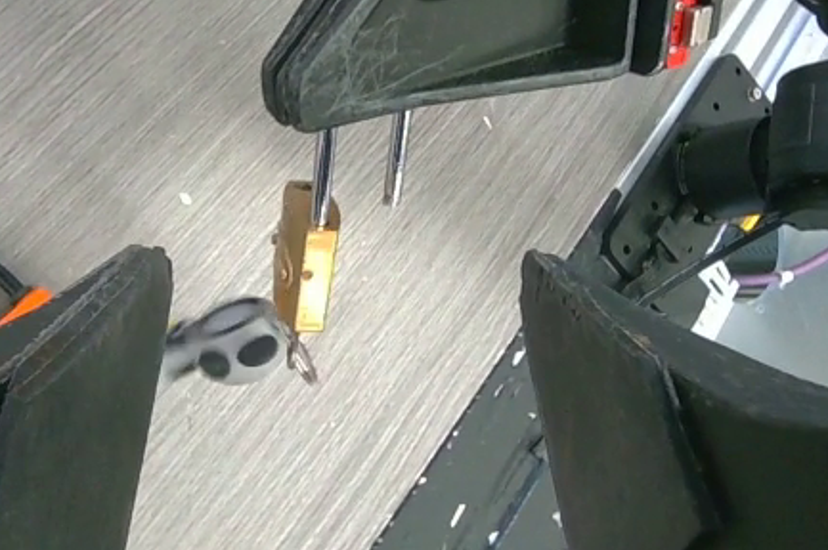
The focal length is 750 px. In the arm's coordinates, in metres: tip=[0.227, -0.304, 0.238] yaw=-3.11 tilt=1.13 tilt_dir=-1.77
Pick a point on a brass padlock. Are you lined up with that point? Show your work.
Brass padlock: at (308, 262)
Going straight down, the gripper lands at: (307, 270)
Gap right in the image ≈ 0.000 m
Gap up in the image ≈ 0.002 m
Image right, in the arm's axes = (cos(yaw), sin(yaw)) = (cos(-3.11), sin(-3.11)) = (-1.000, -0.032)
Image up, in the arm's axes = (-sin(yaw), cos(yaw)) = (0.032, -1.000)
Move = gap right × image right + gap up × image up = 0.000 × (-1.000, -0.032) + 0.002 × (0.032, -1.000) = (0.000, -0.002) m
Target = tip + move = (0.227, -0.304) + (0.000, -0.002) = (0.227, -0.306) m
Distance to move = √(0.000² + (-0.002)²) = 0.002 m
Lined up (within 0.02 m)? 0.002 < 0.02, so yes
